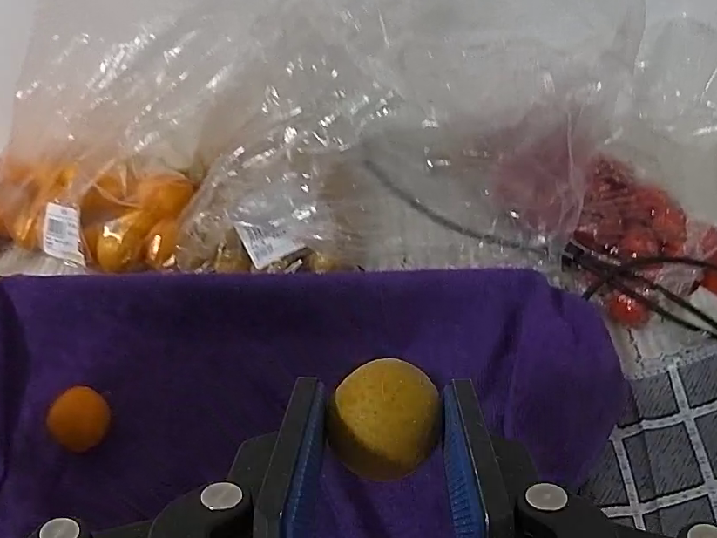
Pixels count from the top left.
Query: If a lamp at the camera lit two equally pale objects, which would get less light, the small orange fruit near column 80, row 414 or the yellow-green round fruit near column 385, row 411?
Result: the small orange fruit
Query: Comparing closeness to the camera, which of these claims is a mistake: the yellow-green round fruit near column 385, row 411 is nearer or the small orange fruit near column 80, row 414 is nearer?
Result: the small orange fruit is nearer
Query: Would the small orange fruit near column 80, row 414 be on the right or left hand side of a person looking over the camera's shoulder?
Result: left
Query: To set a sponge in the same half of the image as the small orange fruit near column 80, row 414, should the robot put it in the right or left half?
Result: left
